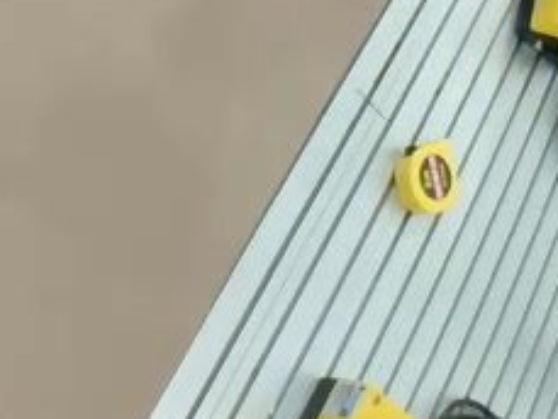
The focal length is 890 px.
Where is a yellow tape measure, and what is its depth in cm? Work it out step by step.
Location: (425, 171)
Edges: (426, 142), (426, 213)
Size in pixels = 213 - 142 = 71 px
Physical size ≈ 6.0 cm
Distance from the camera = focal length * physical size / size in pixels = 890 * 6.0 / 71 = 75.2 cm
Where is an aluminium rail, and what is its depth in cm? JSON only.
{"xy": [503, 213], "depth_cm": 83.2}
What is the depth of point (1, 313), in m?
0.393
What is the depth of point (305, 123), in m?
0.509
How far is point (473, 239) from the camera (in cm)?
80.5
